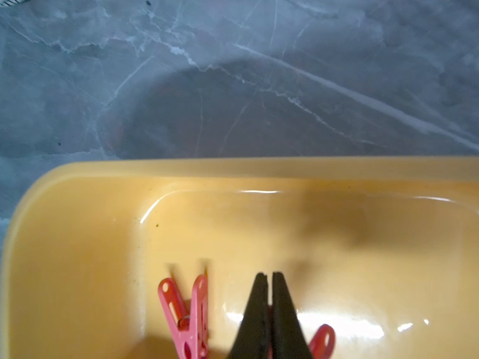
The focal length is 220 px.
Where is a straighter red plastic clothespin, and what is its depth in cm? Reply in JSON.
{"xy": [187, 323], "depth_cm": 13.7}
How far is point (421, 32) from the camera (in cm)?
11.3
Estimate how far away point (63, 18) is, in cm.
17.2
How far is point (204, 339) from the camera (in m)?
0.14
